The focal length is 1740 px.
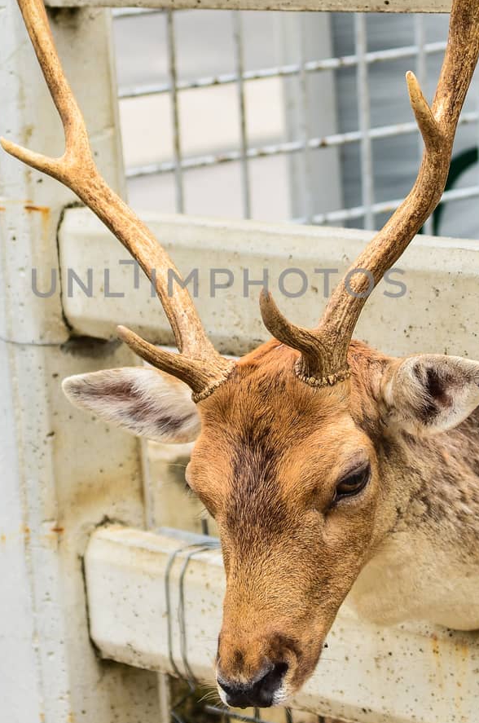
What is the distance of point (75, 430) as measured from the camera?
3.57 m

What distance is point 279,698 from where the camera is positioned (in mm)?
2620

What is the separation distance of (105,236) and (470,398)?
0.95 metres

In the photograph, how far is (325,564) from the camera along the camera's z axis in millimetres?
2717

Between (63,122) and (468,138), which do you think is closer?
(63,122)

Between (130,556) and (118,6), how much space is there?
1091 mm

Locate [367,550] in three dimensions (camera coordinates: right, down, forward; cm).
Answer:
(21, 31, 286)

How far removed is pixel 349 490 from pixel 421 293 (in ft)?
1.26

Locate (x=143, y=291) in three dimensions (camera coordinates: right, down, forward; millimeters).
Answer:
(-181, -132, 3286)

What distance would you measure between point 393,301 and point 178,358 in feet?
1.46

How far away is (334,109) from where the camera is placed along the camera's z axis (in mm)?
6301

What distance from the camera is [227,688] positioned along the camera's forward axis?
2608mm

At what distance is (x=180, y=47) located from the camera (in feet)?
50.1

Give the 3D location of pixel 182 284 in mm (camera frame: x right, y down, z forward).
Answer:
(-95, -130, 2922)

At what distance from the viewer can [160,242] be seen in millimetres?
3265

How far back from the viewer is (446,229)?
241 inches

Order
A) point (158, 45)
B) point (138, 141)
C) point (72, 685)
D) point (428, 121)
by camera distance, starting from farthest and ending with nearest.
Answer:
point (158, 45)
point (138, 141)
point (72, 685)
point (428, 121)

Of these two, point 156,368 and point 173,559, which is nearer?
point 156,368

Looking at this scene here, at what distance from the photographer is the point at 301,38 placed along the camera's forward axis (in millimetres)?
5131

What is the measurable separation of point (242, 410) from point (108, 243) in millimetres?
718

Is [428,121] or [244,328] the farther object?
[244,328]

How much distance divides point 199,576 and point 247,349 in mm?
474

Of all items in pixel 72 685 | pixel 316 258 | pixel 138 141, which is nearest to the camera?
pixel 316 258
